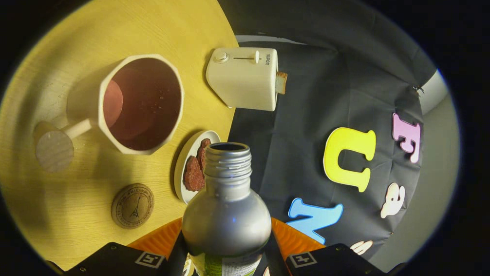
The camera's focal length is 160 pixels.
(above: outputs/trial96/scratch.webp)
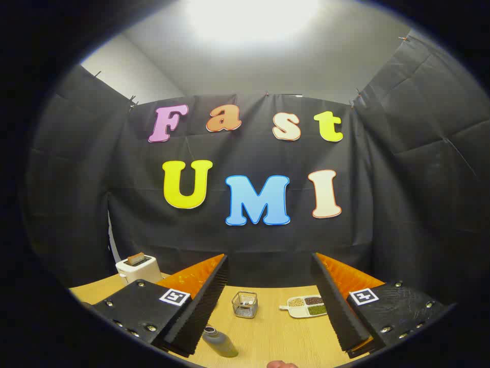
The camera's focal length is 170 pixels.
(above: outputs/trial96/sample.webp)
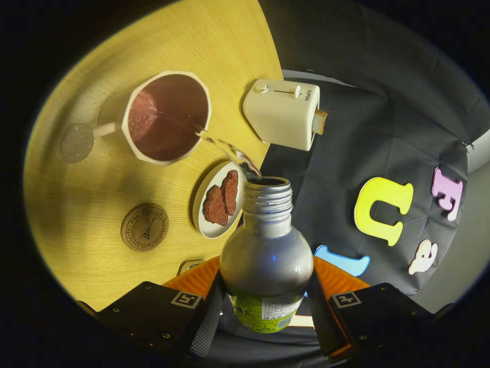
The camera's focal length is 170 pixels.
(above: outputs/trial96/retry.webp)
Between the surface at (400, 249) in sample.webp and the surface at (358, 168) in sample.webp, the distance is 55.6cm.
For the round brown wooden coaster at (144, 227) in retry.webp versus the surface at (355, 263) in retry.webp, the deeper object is the surface at (355, 263) in retry.webp.
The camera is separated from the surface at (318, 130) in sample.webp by 91.5cm.
